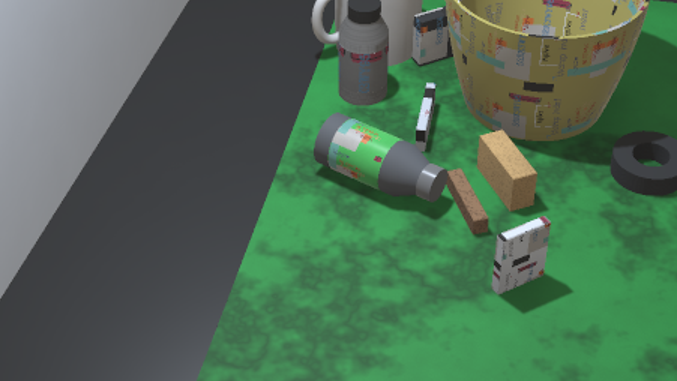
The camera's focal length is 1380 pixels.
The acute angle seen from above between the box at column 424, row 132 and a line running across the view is 80 deg.
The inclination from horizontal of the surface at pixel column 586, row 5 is 78 deg.
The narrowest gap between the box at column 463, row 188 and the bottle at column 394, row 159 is 6 mm.
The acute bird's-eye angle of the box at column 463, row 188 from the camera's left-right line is 74 deg.
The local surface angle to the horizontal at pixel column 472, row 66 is 79 deg.
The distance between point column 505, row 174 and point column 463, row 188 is 37 mm.
